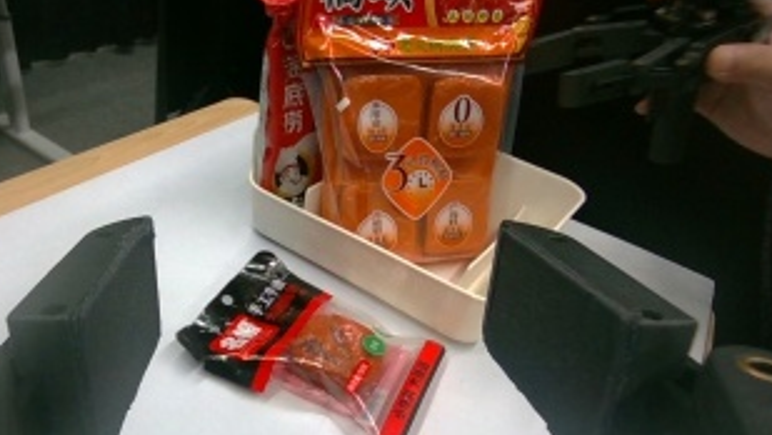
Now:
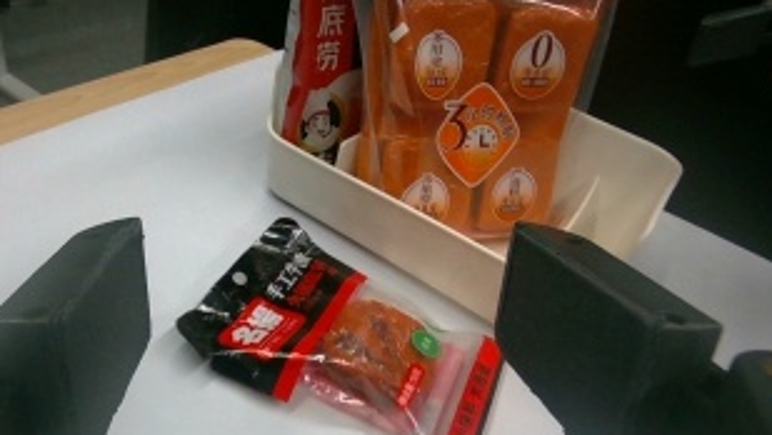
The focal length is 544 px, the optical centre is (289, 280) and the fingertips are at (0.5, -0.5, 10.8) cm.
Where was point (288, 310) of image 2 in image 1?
[265, 323]
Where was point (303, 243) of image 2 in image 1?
[280, 271]
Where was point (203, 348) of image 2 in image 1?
[198, 354]
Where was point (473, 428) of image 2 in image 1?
[409, 409]
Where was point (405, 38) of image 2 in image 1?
[348, 108]
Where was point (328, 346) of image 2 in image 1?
[295, 349]
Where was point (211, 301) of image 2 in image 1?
[204, 318]
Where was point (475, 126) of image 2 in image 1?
[414, 171]
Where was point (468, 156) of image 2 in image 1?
[410, 195]
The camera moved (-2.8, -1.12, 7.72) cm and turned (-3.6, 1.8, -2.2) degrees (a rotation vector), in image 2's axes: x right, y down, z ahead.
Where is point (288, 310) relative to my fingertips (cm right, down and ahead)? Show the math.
In image 1: (265, 323)
Lens distortion: small
With the camera's turn undone = (265, 323) rotated by (3.6, -1.8, 2.2) degrees = (247, 288)
Shift in x = 247 - 288 = -41 px
Pixels from centre = 247 - 289 = -42 px
Depth = (focal length * move right - pixels from centre * move ahead) / shift = (544 * (-2.8) - (-42) * 7.72) / (-41) = (-1523.2 - (-324.24)) / (-41) = -1198.96 / (-41) = 29.2 cm
Right of the camera = (x - centre x) * depth / focal length = (288 - 289) * 29.2 / 544 = -0.1 cm
Down from the camera = (y - centre y) * depth / focal length = (310 - 280) * 29.2 / 544 = 1.6 cm
Offset = (right, down, depth) - fingertips = (-0.1, 1.6, 29.2) - (0.5, -0.5, 10.8) = (-0.6, 2.1, 18.4) cm
Is that point where the fingertips would close? no
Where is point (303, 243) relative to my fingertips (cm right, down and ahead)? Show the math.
In image 1: (280, 271)
Lens distortion: small
With the camera's turn undone = (280, 271) rotated by (3.6, -1.8, 2.2) degrees = (264, 236)
Shift in x = 264 - 303 = -39 px
Pixels from centre = 264 - 289 = -25 px
Depth = (focal length * move right - pixels from centre * move ahead) / shift = (544 * (-2.8) - (-25) * 7.72) / (-39) = (-1523.2 - (-193)) / (-39) = -1330.2 / (-39) = 34.1 cm
Right of the camera = (x - centre x) * depth / focal length = (303 - 289) * 34.1 / 544 = 0.9 cm
Down from the camera = (y - centre y) * depth / focal length = (243 - 280) * 34.1 / 544 = -2.3 cm
Offset = (right, down, depth) - fingertips = (0.9, -2.3, 34.1) - (0.5, -0.5, 10.8) = (0.4, -1.8, 23.3) cm
Is that point where the fingertips would close? no
